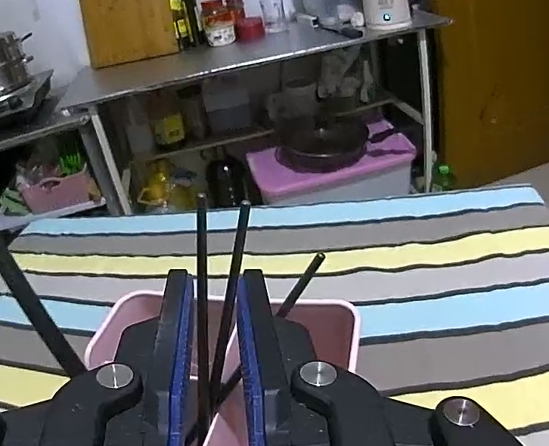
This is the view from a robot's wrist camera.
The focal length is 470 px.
What's the distance between the point at (439, 116) and the point at (317, 23) in cm? Answer in a sentence. distance from the point at (439, 116) to the point at (317, 23) is roughly 54 cm
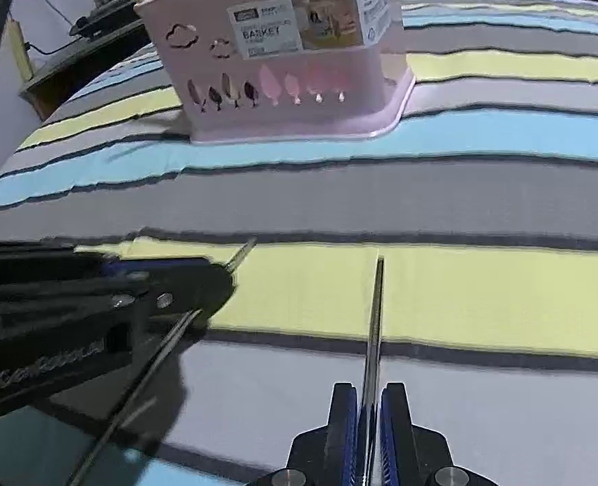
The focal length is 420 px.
What's the distance between the point at (363, 232) and the point at (294, 378) in cm? Answer in a sentence. distance from the point at (363, 232) to the point at (294, 378) is roughly 7 cm
